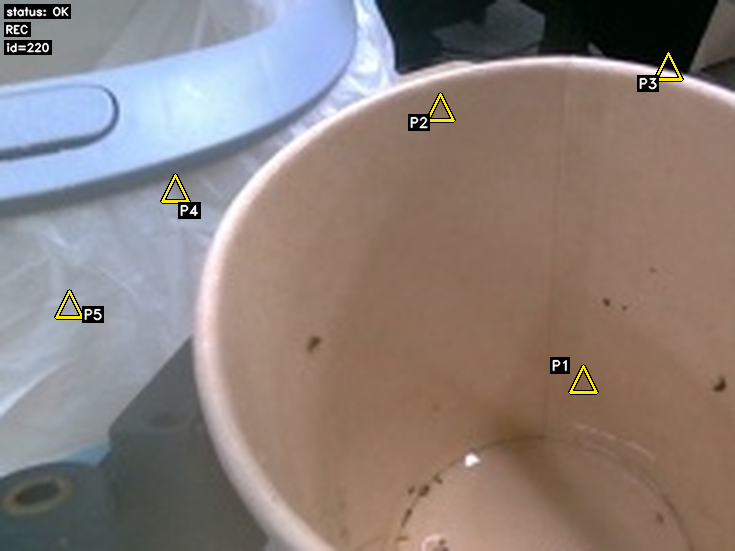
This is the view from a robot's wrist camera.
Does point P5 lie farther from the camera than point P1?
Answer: yep
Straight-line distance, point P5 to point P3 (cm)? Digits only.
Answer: 148.5
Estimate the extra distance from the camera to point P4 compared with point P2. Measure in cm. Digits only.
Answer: 9.8
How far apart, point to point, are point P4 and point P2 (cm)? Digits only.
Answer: 11.3
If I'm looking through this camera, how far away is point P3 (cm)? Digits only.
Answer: 144.1
